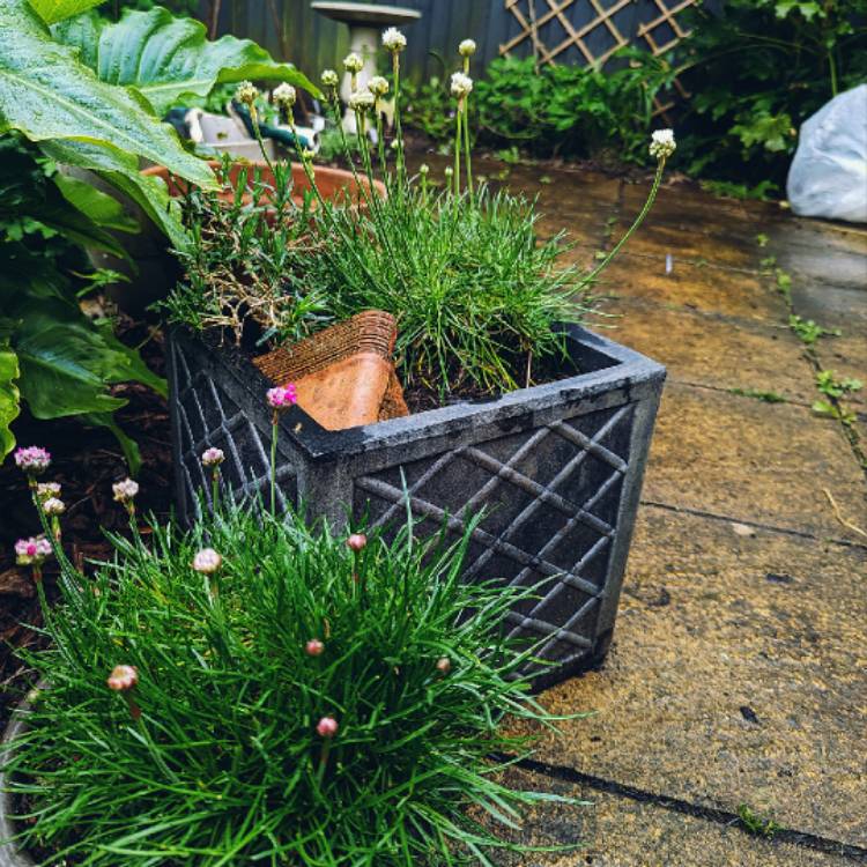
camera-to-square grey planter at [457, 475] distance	1.04 m
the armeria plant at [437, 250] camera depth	1.17 m
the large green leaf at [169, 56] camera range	1.34 m
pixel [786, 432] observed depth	1.71 m
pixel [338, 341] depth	1.09 m
